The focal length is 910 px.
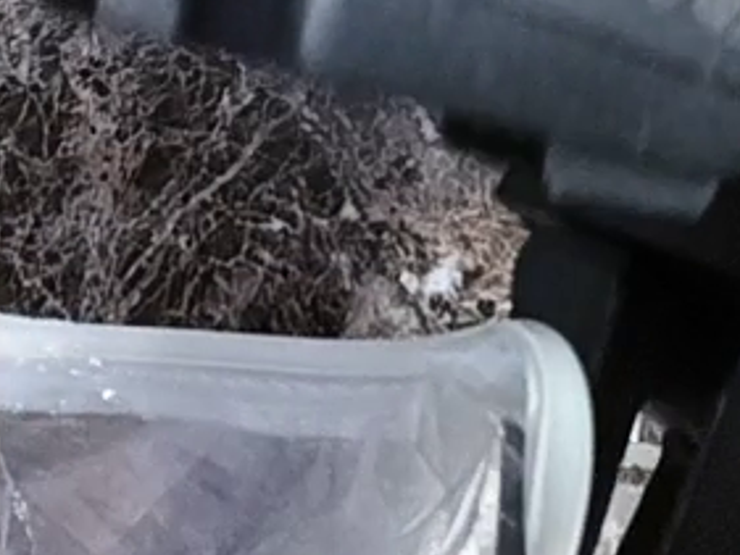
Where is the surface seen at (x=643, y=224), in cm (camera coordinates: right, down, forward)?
(3.2, -0.6, 10.3)

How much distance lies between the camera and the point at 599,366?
10.6 centimetres

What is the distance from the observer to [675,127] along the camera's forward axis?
6.4 cm

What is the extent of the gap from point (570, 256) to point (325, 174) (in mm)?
136

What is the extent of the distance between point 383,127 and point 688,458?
16.4cm

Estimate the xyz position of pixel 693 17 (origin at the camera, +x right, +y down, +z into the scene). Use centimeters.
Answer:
(2.3, -1.9, 6.0)

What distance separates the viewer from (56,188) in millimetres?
214

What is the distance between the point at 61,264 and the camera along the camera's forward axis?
8.25 inches

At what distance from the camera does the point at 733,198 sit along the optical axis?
96 millimetres

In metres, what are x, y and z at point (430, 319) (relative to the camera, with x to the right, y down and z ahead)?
(0.016, 0.011, 0.241)

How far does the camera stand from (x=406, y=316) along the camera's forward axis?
239 millimetres

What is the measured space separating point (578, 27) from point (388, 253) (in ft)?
0.611

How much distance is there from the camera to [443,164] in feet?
0.835

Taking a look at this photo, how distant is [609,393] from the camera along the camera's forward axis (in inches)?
4.21

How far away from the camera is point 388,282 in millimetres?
239

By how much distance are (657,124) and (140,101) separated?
18.5cm
